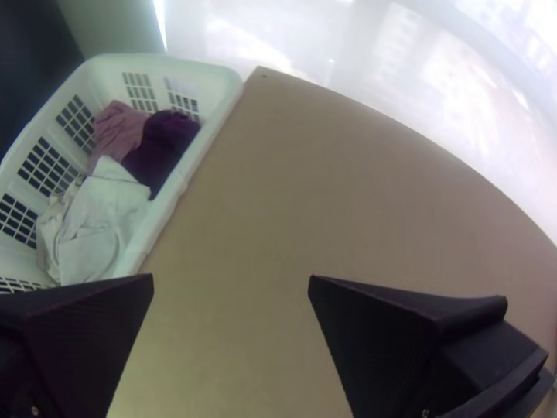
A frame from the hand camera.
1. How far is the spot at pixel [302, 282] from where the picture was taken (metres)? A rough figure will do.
0.30 metres
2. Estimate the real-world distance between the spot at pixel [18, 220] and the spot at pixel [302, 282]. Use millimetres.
587 millimetres
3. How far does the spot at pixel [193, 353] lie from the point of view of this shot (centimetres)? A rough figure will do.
25 centimetres
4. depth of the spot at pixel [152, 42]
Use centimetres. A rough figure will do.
69 centimetres
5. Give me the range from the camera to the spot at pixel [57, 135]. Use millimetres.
423 millimetres
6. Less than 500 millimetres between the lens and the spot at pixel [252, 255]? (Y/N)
Y
